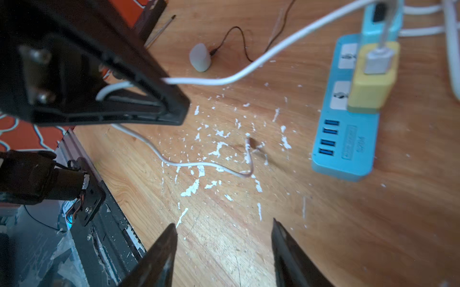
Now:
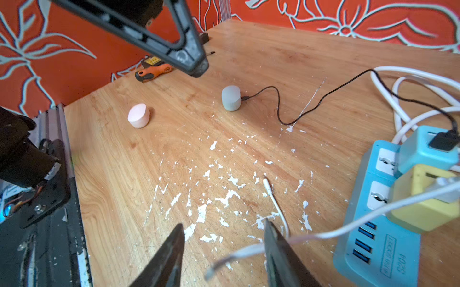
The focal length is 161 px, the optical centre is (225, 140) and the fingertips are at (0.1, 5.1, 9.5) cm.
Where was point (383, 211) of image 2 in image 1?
[344, 106]
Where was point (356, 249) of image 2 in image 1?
[322, 148]
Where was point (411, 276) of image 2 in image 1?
[368, 152]
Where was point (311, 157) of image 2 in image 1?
[284, 83]
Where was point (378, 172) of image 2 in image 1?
[340, 70]
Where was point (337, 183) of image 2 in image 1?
[309, 98]
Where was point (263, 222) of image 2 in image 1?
[250, 157]
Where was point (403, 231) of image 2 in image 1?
[364, 116]
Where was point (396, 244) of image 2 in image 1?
[356, 130]
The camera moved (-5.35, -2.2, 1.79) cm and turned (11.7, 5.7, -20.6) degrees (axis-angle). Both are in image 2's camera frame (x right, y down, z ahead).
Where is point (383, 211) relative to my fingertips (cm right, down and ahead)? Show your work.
Match in image 1: (344, 106)
Lens distortion: small
With the camera's turn undone = (344, 106) rotated by (-11.7, -5.7, 20.6) degrees = (320, 178)
Parallax in x = 320 − 383 = -63 px
Pixels from centre = 320 − 225 = 95 px
Depth = (focal length × move right − pixels from centre × move ahead) ÷ parallax = (161 × (-5.35) − 95 × 1.79) ÷ (-63) = (-861.35 − 170.05) ÷ (-63) = -1031.4 ÷ (-63) = 16.4 cm
Right of the camera ≈ 16.2 cm
Down from the camera ≈ 6.7 cm
Offset = (right, down, depth) − fingertips = (16.2, 6.7, 16.4) − (0.1, 5.1, 9.5) = (16.1, 1.6, 6.9) cm
Would closing now pinch that exact spot? no
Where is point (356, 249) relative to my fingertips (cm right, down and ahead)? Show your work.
Match in image 1: (322, 148)
Lens distortion: small
With the camera's turn undone = (322, 148) rotated by (-11.7, -5.7, 20.6) degrees = (291, 211)
Parallax in x = 291 − 356 = -65 px
Pixels from centre = 291 − 225 = 66 px
Depth = (focal length × move right − pixels from centre × move ahead) ÷ parallax = (161 × (-5.35) − 66 × 1.79) ÷ (-65) = (-861.35 − 118.14) ÷ (-65) = -979.49 ÷ (-65) = 15.1 cm
Right of the camera ≈ 12.4 cm
Down from the camera ≈ 9.6 cm
Offset = (right, down, depth) − fingertips = (12.4, 9.6, 15.1) − (0.1, 5.1, 9.5) = (12.3, 4.5, 5.6) cm
Would closing now pinch that exact spot? no
